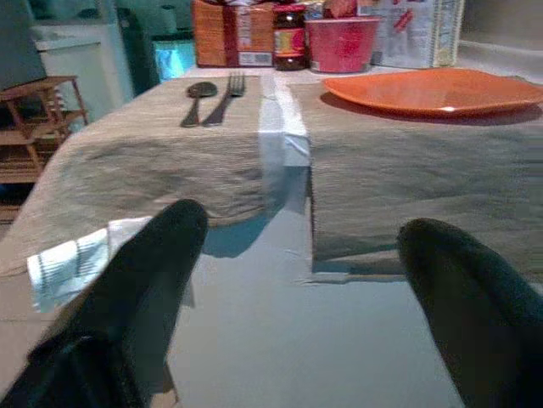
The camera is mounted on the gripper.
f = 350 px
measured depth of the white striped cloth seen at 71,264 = 33.4 centimeters
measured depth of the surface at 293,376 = 51.3 centimeters
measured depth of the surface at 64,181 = 32.3 centimeters
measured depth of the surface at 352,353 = 48.0 centimeters
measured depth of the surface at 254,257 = 40.6 centimeters
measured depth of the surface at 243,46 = 68.7 centimeters
